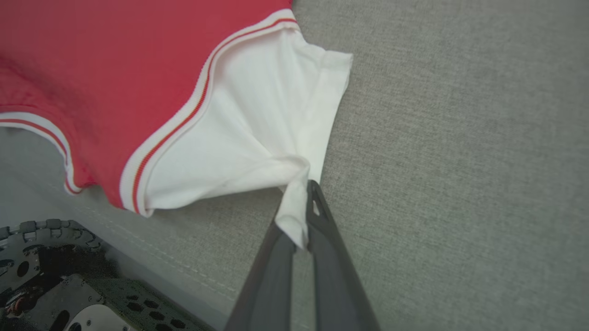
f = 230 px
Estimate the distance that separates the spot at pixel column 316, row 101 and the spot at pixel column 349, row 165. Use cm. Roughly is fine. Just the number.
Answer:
5
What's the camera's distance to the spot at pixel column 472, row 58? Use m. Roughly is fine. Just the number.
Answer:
0.13
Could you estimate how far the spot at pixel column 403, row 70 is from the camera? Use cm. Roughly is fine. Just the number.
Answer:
13
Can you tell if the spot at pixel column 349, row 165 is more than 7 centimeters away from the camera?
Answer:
yes
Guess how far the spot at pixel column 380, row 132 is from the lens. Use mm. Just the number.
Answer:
126
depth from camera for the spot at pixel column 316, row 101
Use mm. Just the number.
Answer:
139
